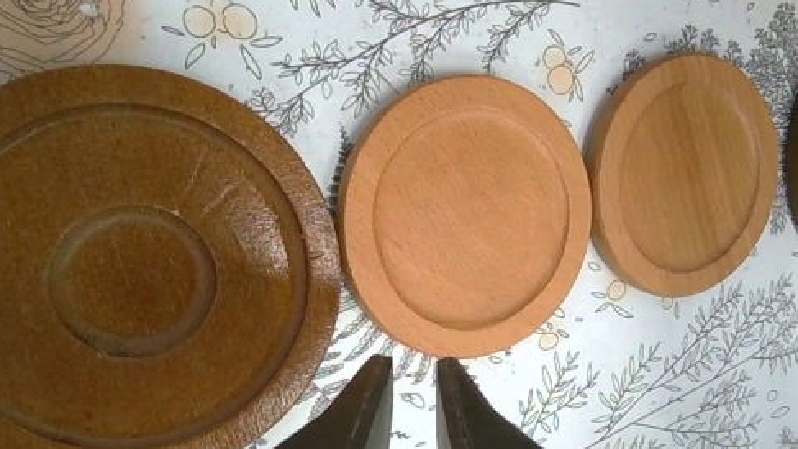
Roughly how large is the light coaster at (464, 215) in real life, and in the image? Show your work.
Actual span ≈ 8.8 cm
Edge pixels: (465, 76), (465, 358)
Span in pixels = 358 - 76 = 282 px
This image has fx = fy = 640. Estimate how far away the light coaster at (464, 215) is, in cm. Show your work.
Depth = focal length × actual span / span in pixels = 640 × 8.8 / 282 = 20.0 cm
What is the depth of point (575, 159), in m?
0.212
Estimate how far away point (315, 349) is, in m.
0.184
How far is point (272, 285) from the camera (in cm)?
17.8
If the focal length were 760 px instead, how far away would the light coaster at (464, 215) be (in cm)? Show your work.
Depth = focal length × actual span / span in pixels = 760 × 8.8 / 282 = 23.7 cm
